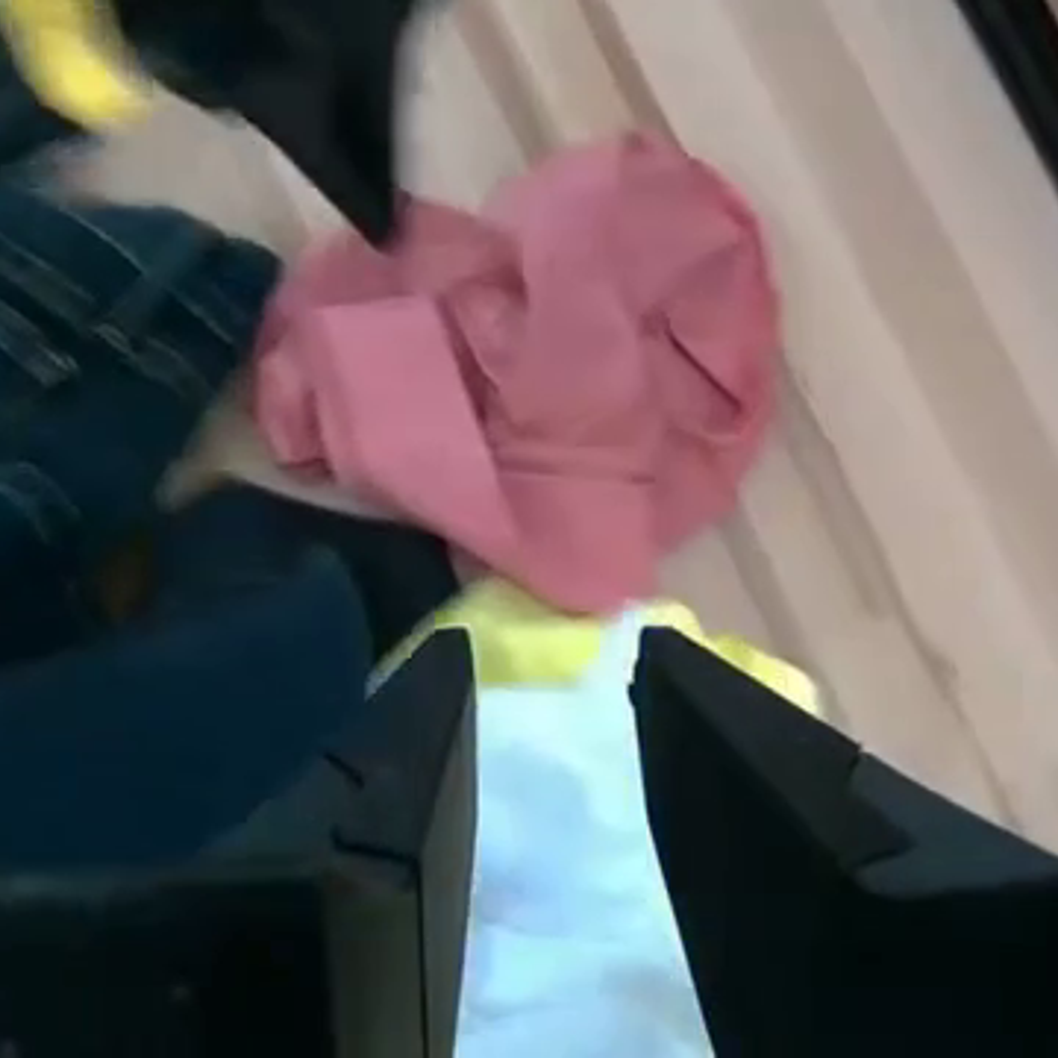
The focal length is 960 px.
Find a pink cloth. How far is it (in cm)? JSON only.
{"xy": [518, 365], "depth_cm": 36.4}
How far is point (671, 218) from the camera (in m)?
0.38
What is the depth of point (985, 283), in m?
0.40
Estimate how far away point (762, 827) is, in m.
0.07
